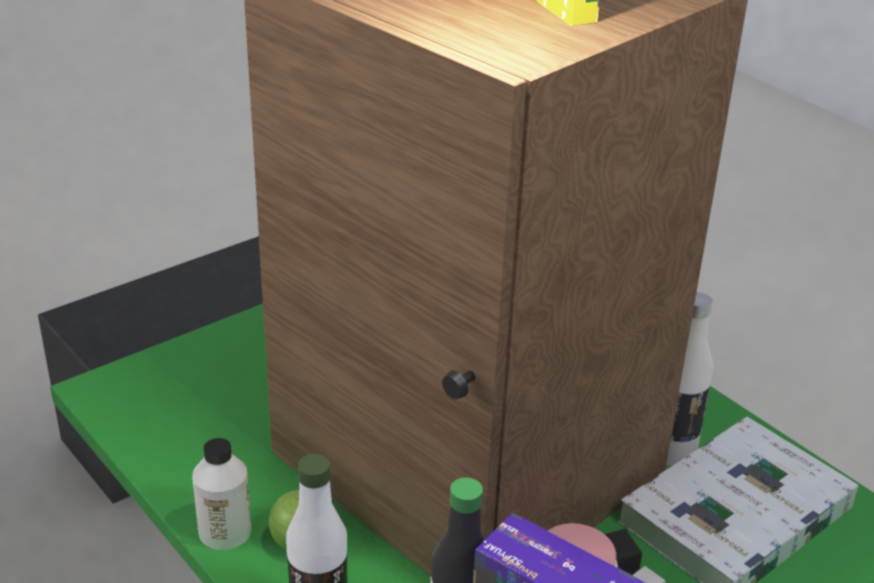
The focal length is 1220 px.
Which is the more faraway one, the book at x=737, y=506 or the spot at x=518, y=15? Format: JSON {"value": "book at x=737, y=506"}
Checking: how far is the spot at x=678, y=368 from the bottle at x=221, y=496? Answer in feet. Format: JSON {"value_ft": 2}
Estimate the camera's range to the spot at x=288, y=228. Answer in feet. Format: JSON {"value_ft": 4}
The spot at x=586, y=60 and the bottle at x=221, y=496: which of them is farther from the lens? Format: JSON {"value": "bottle at x=221, y=496"}
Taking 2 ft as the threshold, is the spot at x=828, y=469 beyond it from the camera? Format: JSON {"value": true}
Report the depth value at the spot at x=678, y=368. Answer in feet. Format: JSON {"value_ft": 5}
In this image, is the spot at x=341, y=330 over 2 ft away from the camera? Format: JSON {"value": true}
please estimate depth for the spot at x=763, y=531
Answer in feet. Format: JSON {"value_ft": 5}
